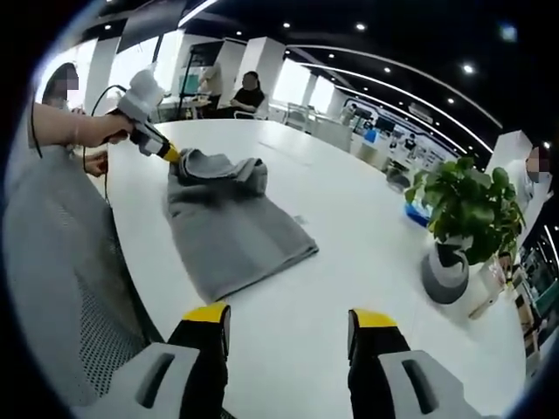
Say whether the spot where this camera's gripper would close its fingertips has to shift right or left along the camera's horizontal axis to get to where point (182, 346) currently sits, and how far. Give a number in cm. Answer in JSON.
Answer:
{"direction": "left", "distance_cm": 5.6}

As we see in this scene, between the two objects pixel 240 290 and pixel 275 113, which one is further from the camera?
pixel 275 113

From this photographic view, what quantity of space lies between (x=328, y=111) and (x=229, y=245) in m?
6.36

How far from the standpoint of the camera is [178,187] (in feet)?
0.96

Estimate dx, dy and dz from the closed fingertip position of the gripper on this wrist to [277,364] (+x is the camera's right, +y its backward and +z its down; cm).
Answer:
(-2.0, -1.5, 8.7)

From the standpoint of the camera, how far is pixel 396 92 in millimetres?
3726

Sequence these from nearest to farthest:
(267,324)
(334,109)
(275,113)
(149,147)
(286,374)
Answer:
1. (286,374)
2. (267,324)
3. (149,147)
4. (275,113)
5. (334,109)

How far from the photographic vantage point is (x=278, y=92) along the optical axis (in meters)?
4.17

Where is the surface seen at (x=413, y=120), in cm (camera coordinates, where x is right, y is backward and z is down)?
(389.7, -402.9, -307.4)

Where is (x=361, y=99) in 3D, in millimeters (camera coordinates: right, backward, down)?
(2422, -4674, -3928)

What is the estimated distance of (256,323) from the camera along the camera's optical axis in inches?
6.90

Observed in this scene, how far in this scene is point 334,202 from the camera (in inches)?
17.88

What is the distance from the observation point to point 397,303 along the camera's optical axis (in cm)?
24.3

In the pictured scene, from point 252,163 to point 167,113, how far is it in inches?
88.96

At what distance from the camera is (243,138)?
711 mm

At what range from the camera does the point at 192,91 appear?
1.55m

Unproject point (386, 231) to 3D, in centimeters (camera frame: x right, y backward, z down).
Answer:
(25.4, -42.0, 2.7)

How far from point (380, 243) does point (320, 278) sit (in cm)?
19.8

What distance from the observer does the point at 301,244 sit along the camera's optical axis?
0.29 meters

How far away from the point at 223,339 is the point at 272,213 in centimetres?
25.9

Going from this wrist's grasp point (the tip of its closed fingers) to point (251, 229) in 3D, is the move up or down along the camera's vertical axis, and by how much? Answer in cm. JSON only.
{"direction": "up", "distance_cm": 4.2}

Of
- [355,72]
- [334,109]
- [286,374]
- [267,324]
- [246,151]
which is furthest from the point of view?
[334,109]

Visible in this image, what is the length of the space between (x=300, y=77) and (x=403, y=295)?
6.01 metres

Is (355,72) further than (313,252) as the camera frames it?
Yes

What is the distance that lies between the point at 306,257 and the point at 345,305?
0.305 ft

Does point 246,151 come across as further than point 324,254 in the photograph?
Yes

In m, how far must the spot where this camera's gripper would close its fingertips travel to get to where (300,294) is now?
0.10
